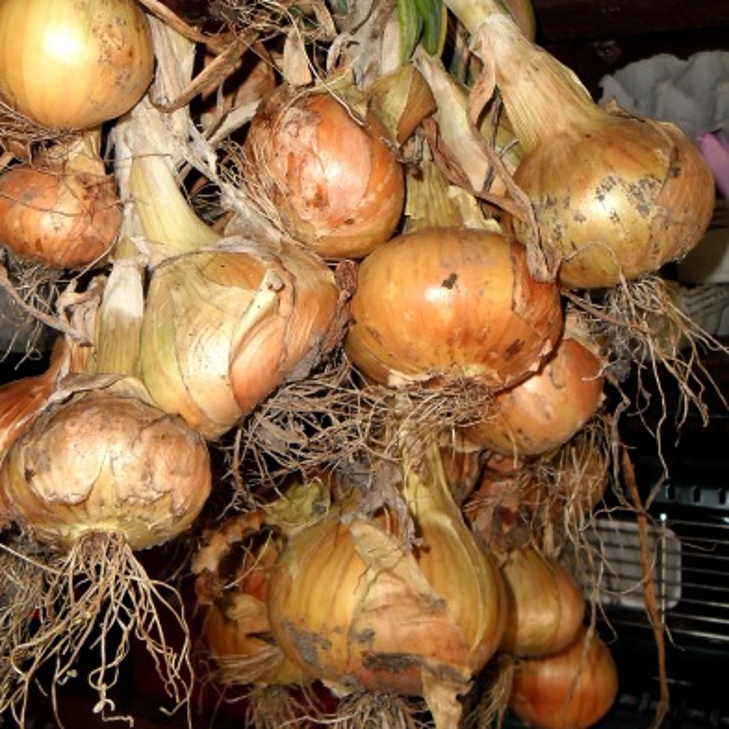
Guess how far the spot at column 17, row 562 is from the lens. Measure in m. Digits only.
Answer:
0.533
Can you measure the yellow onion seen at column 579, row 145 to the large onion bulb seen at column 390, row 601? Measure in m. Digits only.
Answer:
0.197
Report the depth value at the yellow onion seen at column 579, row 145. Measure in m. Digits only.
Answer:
0.517
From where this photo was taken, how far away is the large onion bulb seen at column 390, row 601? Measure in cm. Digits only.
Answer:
53.2
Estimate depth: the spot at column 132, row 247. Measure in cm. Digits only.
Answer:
52.1
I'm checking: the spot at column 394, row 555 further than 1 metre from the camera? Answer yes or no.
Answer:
no
